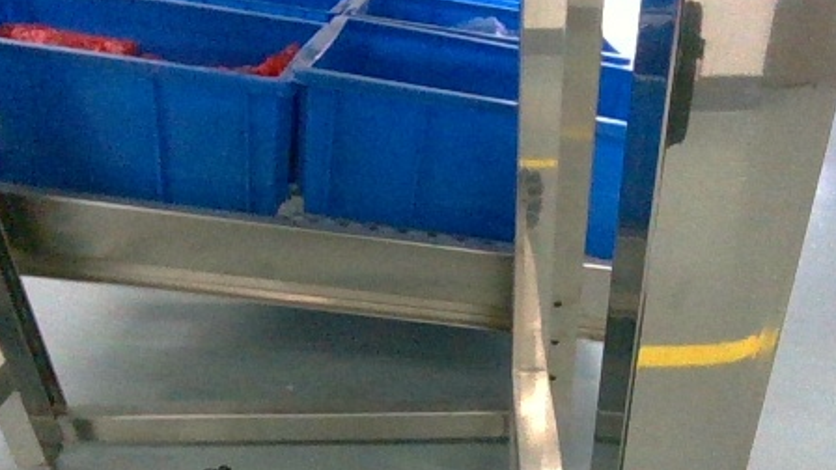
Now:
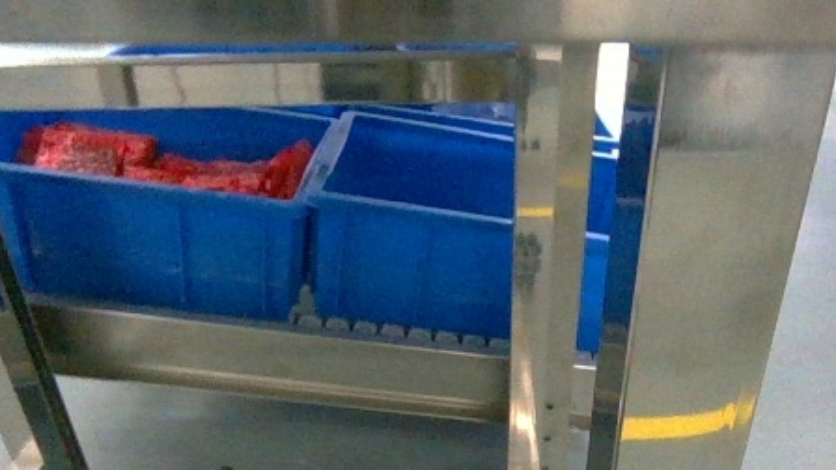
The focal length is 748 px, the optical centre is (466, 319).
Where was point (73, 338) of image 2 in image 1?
[39, 232]
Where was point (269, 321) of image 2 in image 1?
[253, 214]
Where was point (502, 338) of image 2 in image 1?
[506, 241]
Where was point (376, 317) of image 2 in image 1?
[370, 219]
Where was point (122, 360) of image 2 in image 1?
[92, 258]
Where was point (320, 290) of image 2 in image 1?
[308, 185]
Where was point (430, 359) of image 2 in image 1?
[427, 256]
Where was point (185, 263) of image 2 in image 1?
[162, 149]
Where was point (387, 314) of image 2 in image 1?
[382, 214]
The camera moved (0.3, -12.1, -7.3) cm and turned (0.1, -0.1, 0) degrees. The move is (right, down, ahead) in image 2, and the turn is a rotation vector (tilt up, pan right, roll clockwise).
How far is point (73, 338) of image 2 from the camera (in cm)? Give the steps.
Match in image 1: (39, 232)
Lens distortion: small
Corrected for the turn = (39, 232) rotated by (-0.1, 0.1, 0) degrees = (41, 233)
Parallax in y = 233 − 338 = -105 px
Pixels from centre = 233 − 319 = -86 px
Depth = (focal length × move down − pixels from centre × move ahead) / parallax = (748 × (-12.1) − (-86) × (-7.3)) / (-105) = (-9050.8 − 627.8) / (-105) = -9678.6 / (-105) = 92.2 cm
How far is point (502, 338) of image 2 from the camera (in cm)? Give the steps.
Match in image 1: (506, 241)
Lens distortion: small
Corrected for the turn = (506, 241) rotated by (-0.1, 0.1, 0) degrees = (507, 242)
Parallax in y = 242 − 338 = -96 px
Pixels from centre = 242 − 319 = -77 px
Depth = (focal length × move down − pixels from centre × move ahead) / parallax = (748 × (-12.1) − (-77) × (-7.3)) / (-96) = (-9050.8 − 562.1) / (-96) = -9612.9 / (-96) = 100.1 cm
